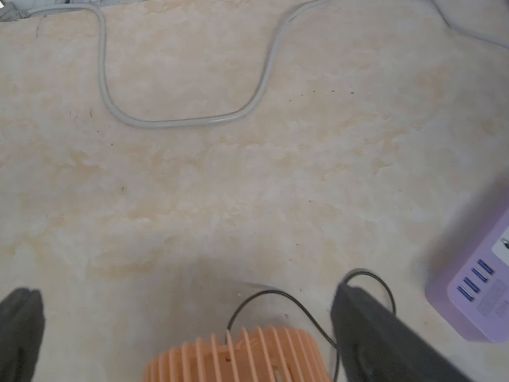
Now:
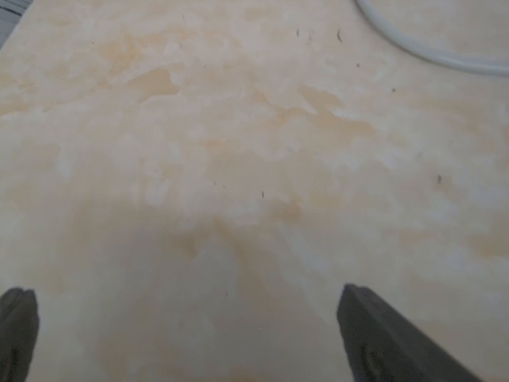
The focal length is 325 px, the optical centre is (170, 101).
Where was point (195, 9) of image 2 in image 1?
[11, 104]
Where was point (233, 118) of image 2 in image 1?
[33, 177]
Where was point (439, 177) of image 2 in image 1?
[122, 187]
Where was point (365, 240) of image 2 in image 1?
[87, 225]
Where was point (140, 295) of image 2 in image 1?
out of view
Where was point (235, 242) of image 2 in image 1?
[32, 243]
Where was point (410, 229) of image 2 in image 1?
[106, 215]
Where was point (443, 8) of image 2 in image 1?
[143, 87]
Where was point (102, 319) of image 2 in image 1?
out of view
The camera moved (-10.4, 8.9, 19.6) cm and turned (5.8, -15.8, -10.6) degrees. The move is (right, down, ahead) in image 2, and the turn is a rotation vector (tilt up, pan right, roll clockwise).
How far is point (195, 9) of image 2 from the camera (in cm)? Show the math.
Same point in image 1: (11, 104)
Lens distortion: small, but non-square pixels can throw off triangulation
Depth ≈ 25.7 cm
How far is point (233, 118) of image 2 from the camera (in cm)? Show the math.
Same point in image 1: (33, 177)
Lens distortion: small
With the camera's turn undone = (33, 177) rotated by (-5.8, 15.8, 10.6) degrees = (114, 188)
Parallax in x = 114 - 233 = -119 px
Pixels from centre = 114 - 170 = -56 px
Depth = (focal length * move right - pixels from centre * move ahead) / parallax = (325 * (-10.4) - (-56) * 19.6) / (-119) = (-3380 - (-1097.6)) / (-119) = -2282.4 / (-119) = 19.2 cm
